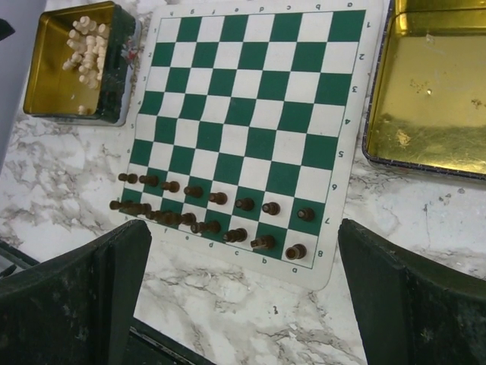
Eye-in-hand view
How far from the tips of my gripper is the gold tray at (472,112)? Answer: 11.2 in
What's the straight-line gap from fingertip to the chessboard at (244,117)? Answer: 11.3 in
